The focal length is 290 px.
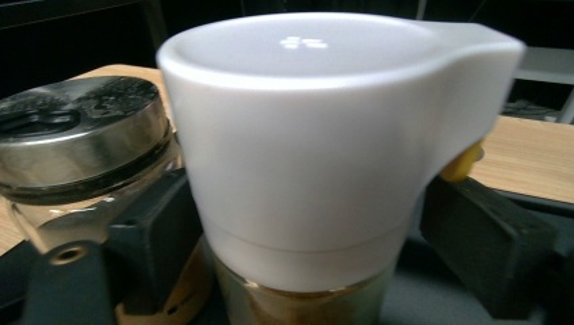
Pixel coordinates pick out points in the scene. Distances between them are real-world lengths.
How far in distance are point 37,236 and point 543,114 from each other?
7.201ft

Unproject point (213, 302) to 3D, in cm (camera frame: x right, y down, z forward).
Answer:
(-3.4, 6.5, 13.8)

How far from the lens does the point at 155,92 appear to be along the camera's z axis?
93 mm

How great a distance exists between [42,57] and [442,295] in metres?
1.278

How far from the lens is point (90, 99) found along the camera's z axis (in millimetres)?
88

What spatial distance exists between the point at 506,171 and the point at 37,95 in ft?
0.948

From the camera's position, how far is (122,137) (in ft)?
0.258

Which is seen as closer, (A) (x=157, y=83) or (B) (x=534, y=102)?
(A) (x=157, y=83)

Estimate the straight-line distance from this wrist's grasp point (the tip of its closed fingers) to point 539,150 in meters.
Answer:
0.252

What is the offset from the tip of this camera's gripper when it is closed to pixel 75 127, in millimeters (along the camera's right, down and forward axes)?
(-63, -17, -38)

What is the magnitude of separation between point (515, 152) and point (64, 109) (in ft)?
1.017

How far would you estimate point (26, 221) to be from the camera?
0.276 feet

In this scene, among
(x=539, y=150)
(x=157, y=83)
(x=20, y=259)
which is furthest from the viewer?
(x=157, y=83)

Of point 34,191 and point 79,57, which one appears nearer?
point 34,191

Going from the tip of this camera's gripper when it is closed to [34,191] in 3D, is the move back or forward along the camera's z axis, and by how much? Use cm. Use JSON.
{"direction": "back", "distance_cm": 3.7}

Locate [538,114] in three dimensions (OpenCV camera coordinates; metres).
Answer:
(1.423, -0.280, 1.648)

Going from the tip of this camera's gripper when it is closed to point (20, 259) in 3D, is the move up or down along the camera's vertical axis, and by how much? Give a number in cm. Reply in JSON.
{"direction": "down", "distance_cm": 4.2}

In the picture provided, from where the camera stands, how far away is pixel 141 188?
8.3 cm

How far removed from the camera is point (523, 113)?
5.473 feet

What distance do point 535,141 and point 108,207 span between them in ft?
1.085

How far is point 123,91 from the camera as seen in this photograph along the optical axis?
0.093 m

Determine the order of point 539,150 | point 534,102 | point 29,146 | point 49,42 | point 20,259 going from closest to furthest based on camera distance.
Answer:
point 29,146 → point 20,259 → point 539,150 → point 49,42 → point 534,102

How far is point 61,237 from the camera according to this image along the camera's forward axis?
85mm

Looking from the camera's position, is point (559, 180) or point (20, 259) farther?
point (559, 180)

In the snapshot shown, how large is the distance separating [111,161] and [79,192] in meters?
0.012

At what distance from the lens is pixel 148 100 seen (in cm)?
8.8

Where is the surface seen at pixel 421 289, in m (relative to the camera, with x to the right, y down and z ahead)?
(0.066, 0.061, 0.142)
